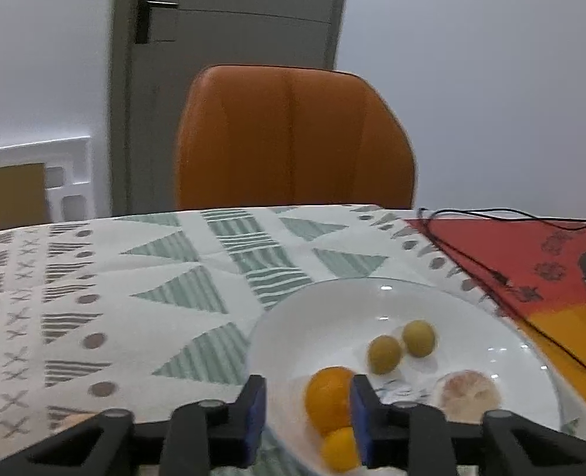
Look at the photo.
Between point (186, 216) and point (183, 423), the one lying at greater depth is point (186, 216).
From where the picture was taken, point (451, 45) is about 110.0 centimetres away.
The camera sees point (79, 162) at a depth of 151.3 centimetres.
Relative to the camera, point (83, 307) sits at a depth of 31.7 centimetres.
